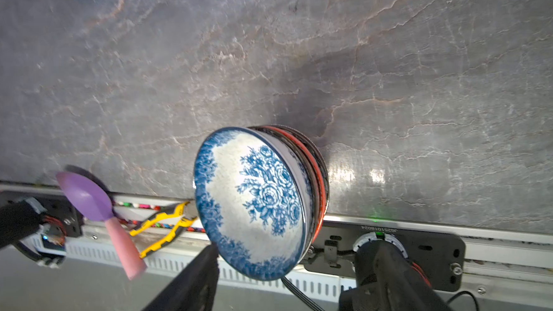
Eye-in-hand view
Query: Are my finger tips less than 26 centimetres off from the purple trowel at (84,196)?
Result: No.
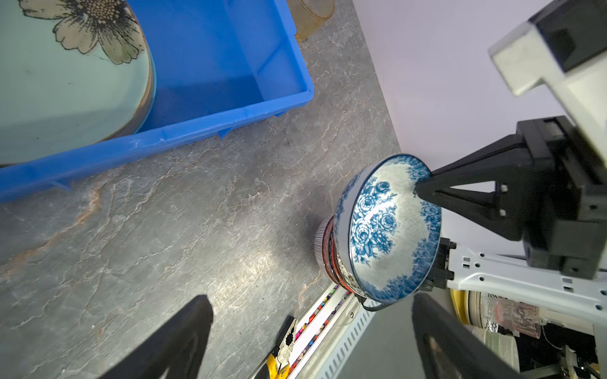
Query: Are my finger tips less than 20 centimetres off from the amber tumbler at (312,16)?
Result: No.
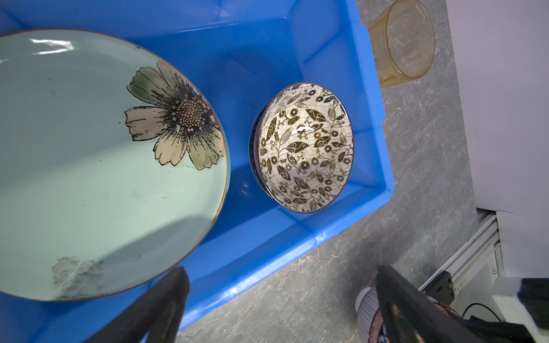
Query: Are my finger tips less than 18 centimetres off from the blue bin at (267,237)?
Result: Yes.
